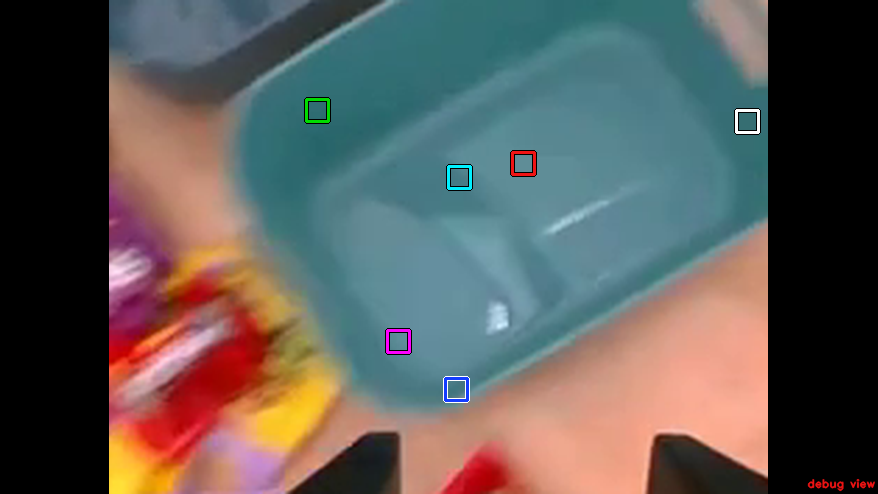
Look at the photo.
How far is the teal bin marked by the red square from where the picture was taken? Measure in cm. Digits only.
41.1
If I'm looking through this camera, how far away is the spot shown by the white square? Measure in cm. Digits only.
38.5
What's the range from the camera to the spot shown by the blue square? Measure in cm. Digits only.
38.0
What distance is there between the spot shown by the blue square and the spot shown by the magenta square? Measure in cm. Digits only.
3.4
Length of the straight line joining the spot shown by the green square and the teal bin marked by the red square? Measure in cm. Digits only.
9.7
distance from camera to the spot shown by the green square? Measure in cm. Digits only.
37.4
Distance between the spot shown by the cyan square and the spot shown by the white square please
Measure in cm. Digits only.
12.5
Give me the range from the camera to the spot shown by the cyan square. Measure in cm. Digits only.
41.0
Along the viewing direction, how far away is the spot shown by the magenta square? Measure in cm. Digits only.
39.4
